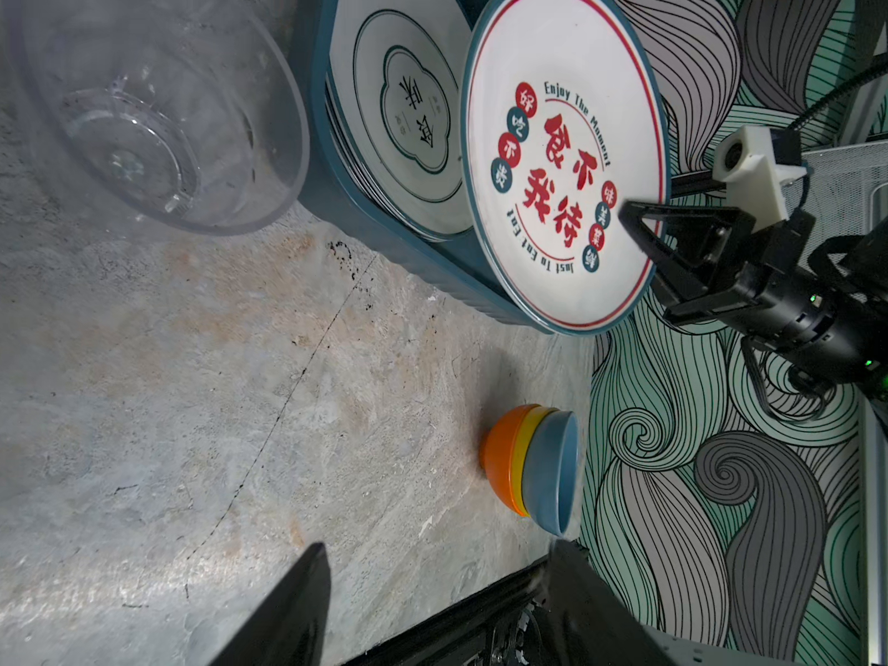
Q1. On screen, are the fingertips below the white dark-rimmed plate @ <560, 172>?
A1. Yes.

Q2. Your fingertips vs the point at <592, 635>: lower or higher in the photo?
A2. In the photo, the fingertips appear higher than the point at <592, 635>.

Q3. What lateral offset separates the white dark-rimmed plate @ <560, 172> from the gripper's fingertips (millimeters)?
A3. Approximately 83 millimeters right.

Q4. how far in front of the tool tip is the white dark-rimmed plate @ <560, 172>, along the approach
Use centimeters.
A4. It's 20.2 centimeters.

